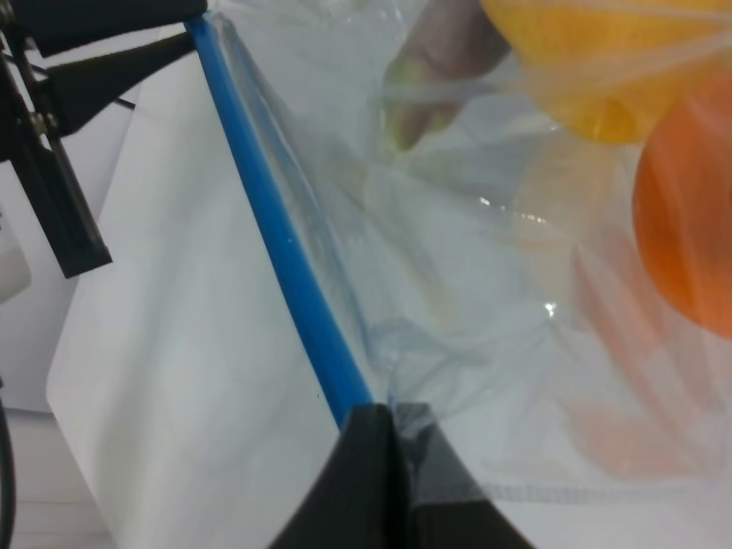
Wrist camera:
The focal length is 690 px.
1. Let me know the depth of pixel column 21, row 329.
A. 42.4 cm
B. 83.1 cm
B
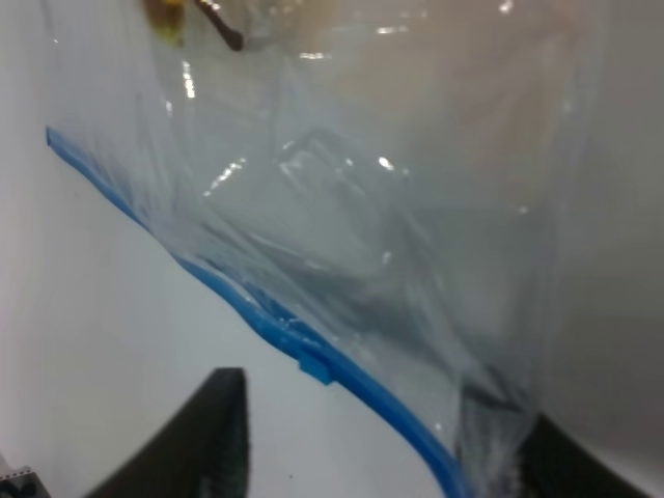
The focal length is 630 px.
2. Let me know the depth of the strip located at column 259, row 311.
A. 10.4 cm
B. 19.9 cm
B
